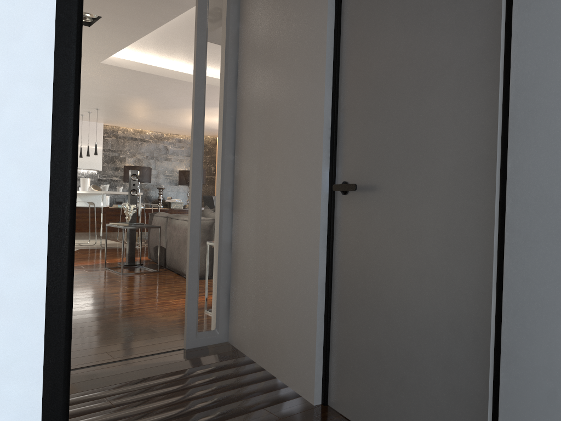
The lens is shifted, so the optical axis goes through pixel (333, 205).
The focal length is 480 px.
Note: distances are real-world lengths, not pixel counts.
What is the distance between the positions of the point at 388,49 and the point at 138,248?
25.6ft

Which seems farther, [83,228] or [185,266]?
[83,228]

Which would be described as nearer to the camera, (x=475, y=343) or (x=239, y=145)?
(x=475, y=343)

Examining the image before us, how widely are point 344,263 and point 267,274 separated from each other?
2.20 ft

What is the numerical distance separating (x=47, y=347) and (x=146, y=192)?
11829mm

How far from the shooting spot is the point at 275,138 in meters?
2.55

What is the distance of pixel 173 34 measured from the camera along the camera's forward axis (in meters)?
5.24

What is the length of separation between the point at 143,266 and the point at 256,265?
4.07 meters

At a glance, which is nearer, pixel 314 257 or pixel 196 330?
pixel 314 257

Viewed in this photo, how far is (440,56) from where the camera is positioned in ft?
5.30

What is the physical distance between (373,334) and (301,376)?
0.56 m

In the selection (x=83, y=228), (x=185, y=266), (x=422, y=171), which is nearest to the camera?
(x=422, y=171)

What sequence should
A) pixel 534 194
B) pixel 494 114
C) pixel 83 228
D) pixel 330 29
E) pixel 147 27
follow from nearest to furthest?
pixel 534 194 < pixel 494 114 < pixel 330 29 < pixel 147 27 < pixel 83 228

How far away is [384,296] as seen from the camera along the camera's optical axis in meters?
1.82

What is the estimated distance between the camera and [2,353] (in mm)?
407

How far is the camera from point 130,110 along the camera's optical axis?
884cm

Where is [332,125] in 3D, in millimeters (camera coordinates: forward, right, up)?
(2141, -3, 355)

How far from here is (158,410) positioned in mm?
2031

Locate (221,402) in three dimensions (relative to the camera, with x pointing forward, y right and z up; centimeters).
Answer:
(213, -50, -87)

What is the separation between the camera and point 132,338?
3060 mm

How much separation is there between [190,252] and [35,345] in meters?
2.53

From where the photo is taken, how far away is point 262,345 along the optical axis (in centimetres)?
261

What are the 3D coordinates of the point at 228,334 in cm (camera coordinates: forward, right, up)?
(306, -67, -82)
